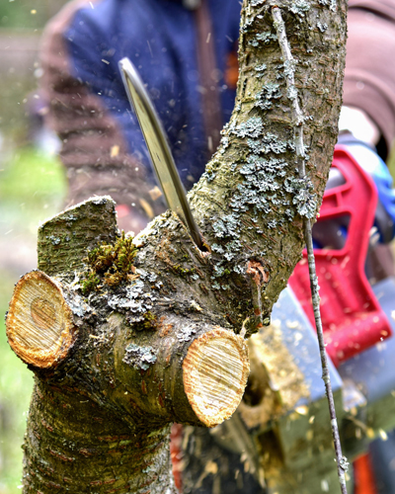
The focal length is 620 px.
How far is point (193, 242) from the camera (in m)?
0.577
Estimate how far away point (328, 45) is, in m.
0.590
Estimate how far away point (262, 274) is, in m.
0.583
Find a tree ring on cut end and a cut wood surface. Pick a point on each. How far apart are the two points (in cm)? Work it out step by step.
Tree ring on cut end: pixel (215, 374), depth ~ 52.1 cm
Cut wood surface: pixel (39, 321), depth ~ 55.1 cm
Offset in the image plane ~ 16.1 cm
Depth offset = 55.1 - 52.1 = 3.0 cm
Total distance = sqrt(offset in the image plane**2 + depth offset**2) = sqrt(16.1**2 + 3.0**2) = 16.4 cm
